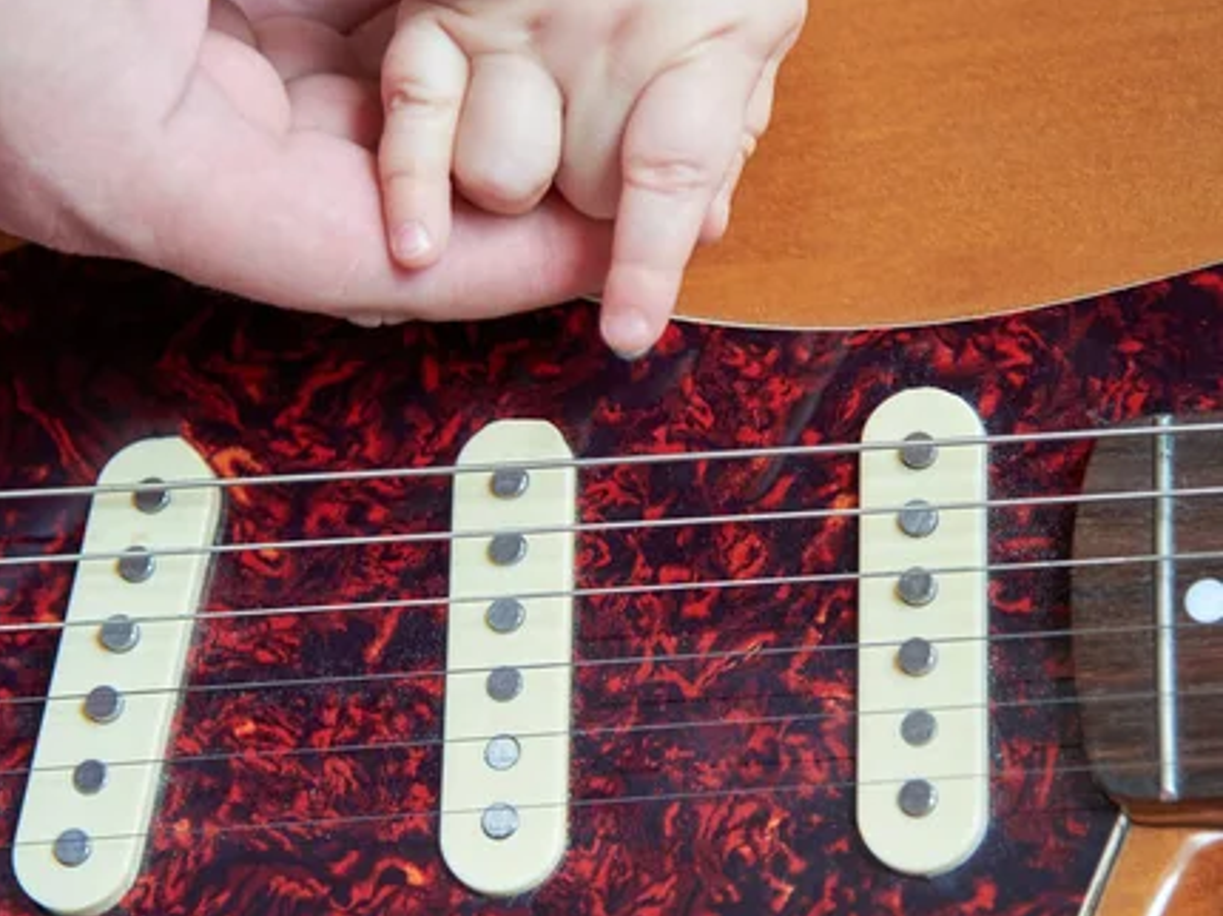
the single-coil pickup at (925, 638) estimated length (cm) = 6.9
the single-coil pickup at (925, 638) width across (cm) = 1.8
